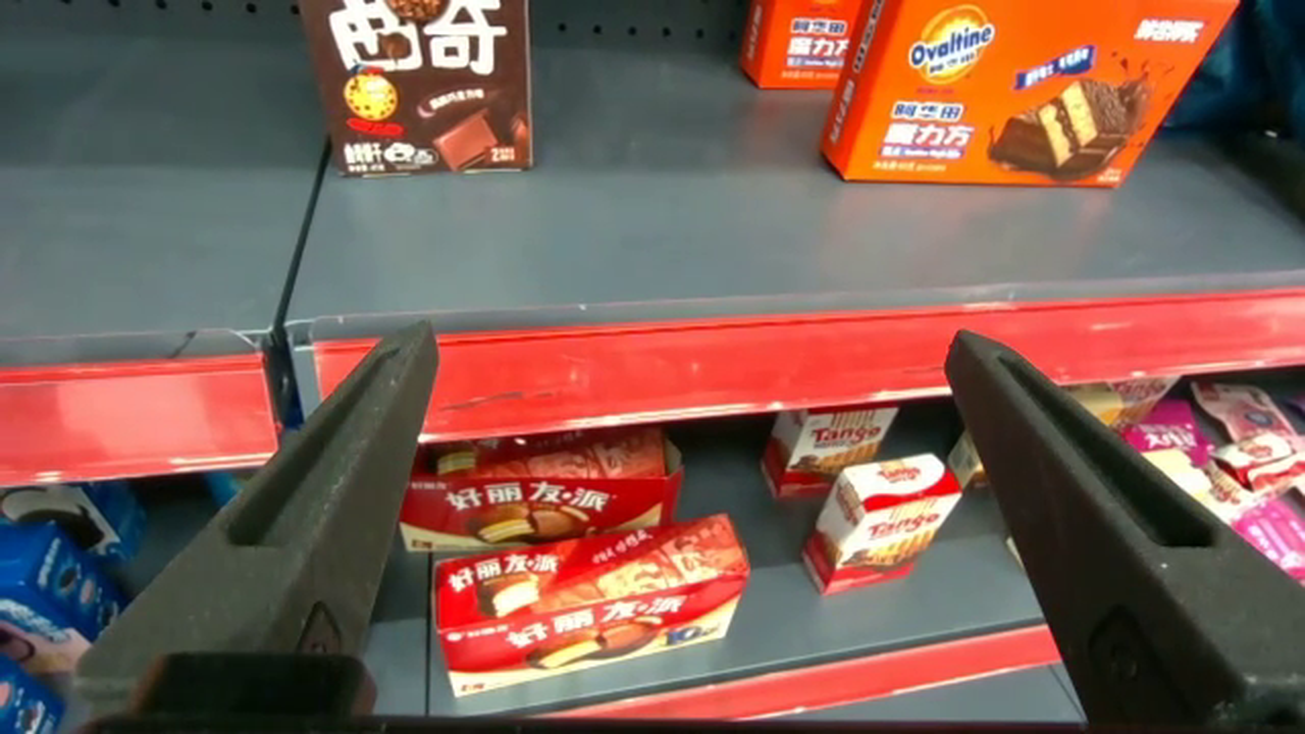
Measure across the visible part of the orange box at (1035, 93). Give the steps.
Actual size ≈ 17.5 cm
Opposite edges: (834, 93), (1177, 93)
Size in the image = 1177 − 834 = 343 px
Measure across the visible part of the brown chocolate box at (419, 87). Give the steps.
Actual size ≈ 8.9 cm
Opposite edges: (319, 87), (529, 87)
Size in the image = 529 − 319 = 210 px
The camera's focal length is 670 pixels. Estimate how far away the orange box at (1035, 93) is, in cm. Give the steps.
Distance = focal length × actual size ÷ size in the image = 670 × 17.5 ÷ 343 = 34.2 cm
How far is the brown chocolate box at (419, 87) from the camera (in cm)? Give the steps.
Distance = focal length × actual size ÷ size in the image = 670 × 8.9 ÷ 210 = 28.4 cm
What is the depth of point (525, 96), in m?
0.301
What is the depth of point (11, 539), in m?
0.429
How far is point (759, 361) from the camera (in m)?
0.272
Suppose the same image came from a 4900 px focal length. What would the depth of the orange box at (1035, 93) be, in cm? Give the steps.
Distance = focal length × actual size ÷ size in the image = 4900 × 17.5 ÷ 343 = 250.0 cm
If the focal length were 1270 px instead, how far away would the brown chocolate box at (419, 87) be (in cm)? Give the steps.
Distance = focal length × actual size ÷ size in the image = 1270 × 8.9 ÷ 210 = 53.8 cm
